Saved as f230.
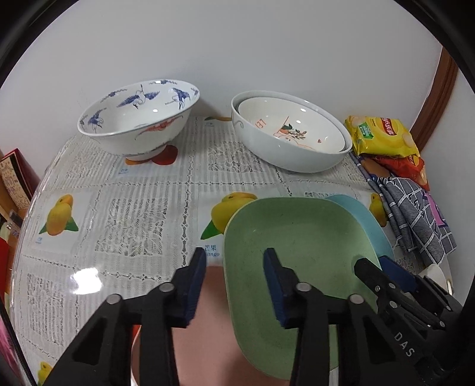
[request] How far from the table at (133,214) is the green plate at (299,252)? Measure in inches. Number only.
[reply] 7.1
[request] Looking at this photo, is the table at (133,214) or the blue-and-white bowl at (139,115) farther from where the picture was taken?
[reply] blue-and-white bowl
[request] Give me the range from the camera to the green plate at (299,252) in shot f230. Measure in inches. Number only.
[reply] 5.9
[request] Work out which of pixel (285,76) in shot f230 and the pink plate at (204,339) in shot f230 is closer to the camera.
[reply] pink plate at (204,339) in shot f230
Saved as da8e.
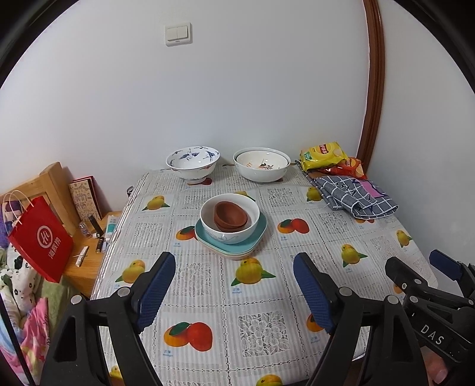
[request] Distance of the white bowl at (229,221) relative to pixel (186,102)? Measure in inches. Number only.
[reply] 18.1
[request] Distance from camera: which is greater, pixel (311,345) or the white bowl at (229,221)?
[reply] white bowl at (229,221)
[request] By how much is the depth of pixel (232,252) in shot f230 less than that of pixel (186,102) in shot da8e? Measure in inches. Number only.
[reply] 16.7
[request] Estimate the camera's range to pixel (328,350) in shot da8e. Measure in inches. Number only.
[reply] 1.7
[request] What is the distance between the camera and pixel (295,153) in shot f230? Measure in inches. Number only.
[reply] 7.8
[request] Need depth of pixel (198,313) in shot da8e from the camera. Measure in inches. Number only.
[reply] 10.9
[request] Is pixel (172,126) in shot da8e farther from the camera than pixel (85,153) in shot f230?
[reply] yes
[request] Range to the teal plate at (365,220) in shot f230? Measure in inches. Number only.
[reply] 7.8
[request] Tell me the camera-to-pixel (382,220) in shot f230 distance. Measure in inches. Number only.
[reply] 9.2
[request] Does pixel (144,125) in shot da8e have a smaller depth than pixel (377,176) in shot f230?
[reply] no
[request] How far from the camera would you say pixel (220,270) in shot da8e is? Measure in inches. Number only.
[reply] 13.8
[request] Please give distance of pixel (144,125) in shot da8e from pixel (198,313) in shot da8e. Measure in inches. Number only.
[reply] 25.1
